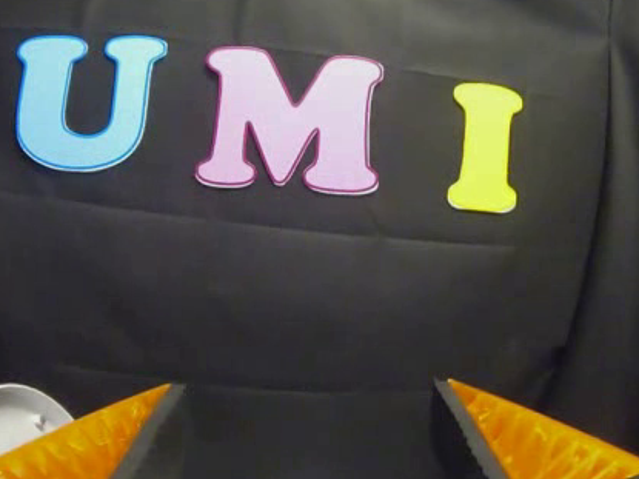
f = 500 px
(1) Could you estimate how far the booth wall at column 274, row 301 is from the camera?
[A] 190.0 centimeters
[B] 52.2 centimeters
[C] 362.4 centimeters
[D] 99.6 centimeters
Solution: D
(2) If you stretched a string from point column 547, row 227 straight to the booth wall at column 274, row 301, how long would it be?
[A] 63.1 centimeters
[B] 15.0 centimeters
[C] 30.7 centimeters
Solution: A
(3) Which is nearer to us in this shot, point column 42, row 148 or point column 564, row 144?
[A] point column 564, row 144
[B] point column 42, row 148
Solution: B
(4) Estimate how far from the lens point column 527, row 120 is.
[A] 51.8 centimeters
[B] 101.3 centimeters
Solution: B
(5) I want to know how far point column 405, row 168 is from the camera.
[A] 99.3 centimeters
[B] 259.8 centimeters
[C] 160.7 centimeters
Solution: A
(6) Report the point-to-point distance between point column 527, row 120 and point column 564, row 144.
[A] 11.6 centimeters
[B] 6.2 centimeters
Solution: A
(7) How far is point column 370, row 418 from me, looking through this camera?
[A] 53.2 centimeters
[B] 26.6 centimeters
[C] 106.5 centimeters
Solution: C
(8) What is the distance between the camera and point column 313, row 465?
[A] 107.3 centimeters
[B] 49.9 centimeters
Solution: A
